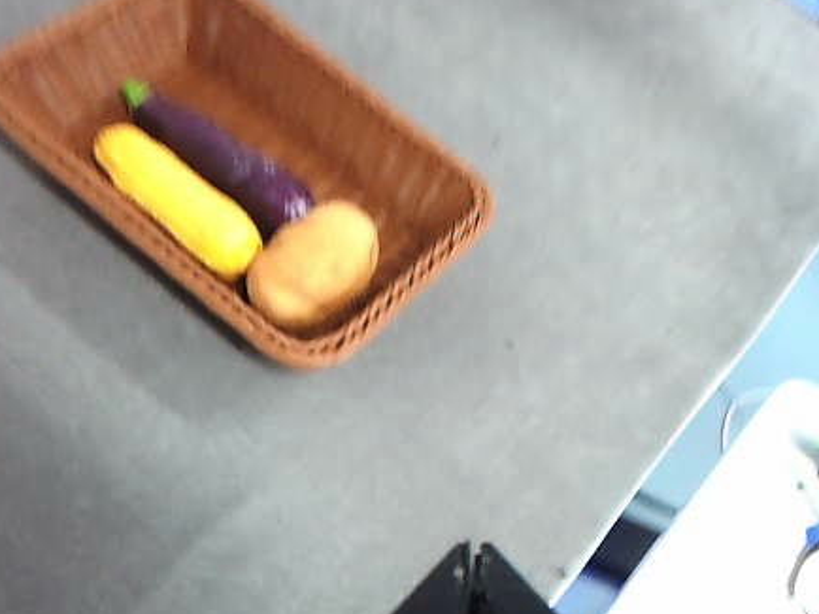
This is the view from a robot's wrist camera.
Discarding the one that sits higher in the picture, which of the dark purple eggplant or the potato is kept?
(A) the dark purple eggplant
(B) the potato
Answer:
B
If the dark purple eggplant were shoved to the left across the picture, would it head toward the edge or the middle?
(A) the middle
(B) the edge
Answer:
B
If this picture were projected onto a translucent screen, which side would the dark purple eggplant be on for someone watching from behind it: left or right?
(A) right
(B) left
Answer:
A
